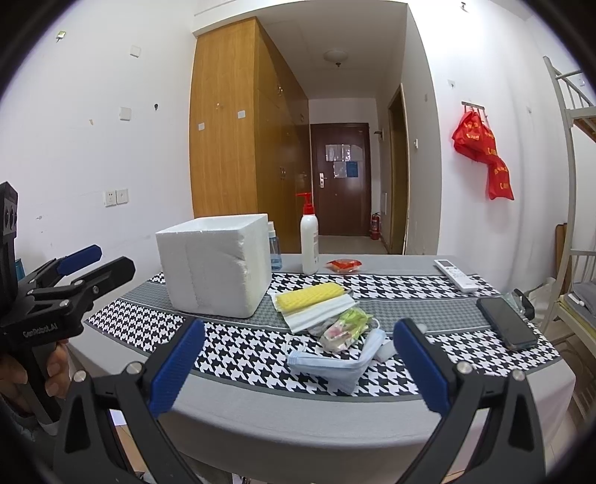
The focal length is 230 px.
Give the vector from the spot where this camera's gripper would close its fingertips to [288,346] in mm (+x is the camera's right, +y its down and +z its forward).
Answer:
(-16, 99, 188)

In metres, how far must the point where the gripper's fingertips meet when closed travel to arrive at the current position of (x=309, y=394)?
0.160

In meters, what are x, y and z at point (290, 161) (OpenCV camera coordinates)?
(-0.095, -1.074, 2.518)

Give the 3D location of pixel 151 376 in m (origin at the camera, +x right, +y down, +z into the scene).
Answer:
(-0.053, 0.045, 0.062)

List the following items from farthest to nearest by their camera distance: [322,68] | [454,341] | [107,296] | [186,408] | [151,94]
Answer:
[322,68] → [151,94] → [107,296] → [454,341] → [186,408]

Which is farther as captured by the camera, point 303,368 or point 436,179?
point 436,179

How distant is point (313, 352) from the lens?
11.80 inches

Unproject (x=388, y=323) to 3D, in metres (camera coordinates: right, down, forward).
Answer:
(0.151, 0.117, 0.351)

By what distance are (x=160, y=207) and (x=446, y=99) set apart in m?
2.095

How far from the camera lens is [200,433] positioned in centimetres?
18.8

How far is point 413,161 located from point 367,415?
6.882 ft

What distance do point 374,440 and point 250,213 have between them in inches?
64.45

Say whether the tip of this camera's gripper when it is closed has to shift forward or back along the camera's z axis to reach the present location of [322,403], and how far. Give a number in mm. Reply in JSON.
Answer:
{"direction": "forward", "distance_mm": 85}

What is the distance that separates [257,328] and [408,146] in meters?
2.196

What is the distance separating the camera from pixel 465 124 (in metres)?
0.984

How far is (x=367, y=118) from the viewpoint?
3395 millimetres

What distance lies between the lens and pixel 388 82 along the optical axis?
2.139m

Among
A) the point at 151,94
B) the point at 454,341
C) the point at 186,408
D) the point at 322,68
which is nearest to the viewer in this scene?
the point at 186,408

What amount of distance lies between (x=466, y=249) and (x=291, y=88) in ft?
8.817

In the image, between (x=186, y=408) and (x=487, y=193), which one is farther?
(x=487, y=193)

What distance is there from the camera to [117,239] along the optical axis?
1.018m

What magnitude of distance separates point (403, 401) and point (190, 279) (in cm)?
37.8

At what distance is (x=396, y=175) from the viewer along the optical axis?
2595 millimetres

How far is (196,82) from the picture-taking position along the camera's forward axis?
138.7 cm

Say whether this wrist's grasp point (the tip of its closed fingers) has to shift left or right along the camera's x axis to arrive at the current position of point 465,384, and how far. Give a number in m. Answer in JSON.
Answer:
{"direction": "right", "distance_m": 0.056}

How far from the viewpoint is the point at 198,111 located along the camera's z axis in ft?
4.836

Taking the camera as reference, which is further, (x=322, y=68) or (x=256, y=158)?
(x=322, y=68)
